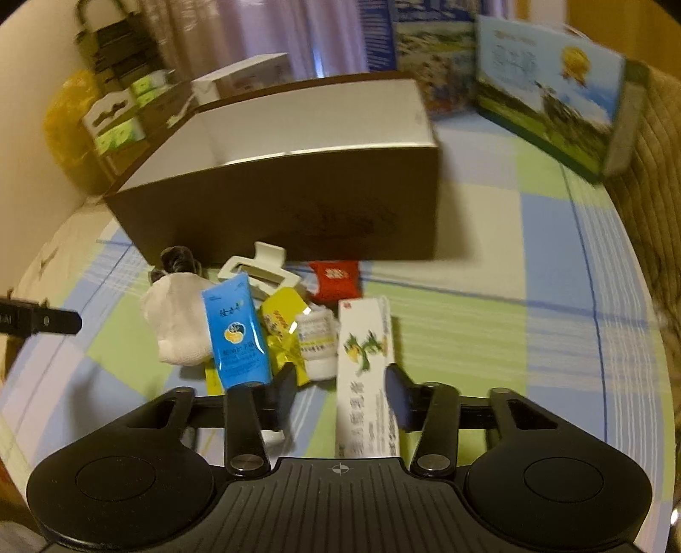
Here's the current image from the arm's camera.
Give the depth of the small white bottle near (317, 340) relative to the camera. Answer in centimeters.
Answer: That's 22.3 centimeters.
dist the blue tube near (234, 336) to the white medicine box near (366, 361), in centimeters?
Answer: roughly 10.5 centimeters
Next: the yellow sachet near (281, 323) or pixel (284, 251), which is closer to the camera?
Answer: Should be the yellow sachet near (281, 323).
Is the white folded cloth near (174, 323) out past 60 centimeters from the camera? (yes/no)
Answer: no
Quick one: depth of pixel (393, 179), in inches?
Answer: 9.1 inches or so.
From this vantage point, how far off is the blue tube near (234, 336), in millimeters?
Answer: Depth: 240 millimeters.
